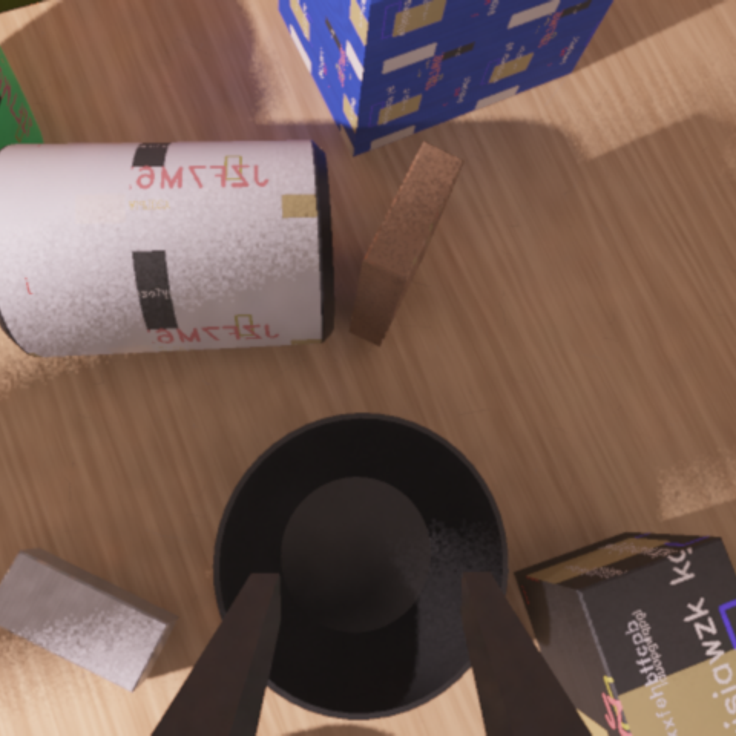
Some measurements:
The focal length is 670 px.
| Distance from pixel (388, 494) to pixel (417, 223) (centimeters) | 11 |
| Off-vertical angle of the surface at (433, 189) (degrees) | 90 |
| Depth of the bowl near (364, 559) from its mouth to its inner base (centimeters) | 4 |
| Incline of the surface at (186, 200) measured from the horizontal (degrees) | 2 |
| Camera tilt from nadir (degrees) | 13 |
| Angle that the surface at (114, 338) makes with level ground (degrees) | 75 |
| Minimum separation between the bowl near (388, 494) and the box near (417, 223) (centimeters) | 4 |
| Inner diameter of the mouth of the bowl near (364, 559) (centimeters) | 9 |
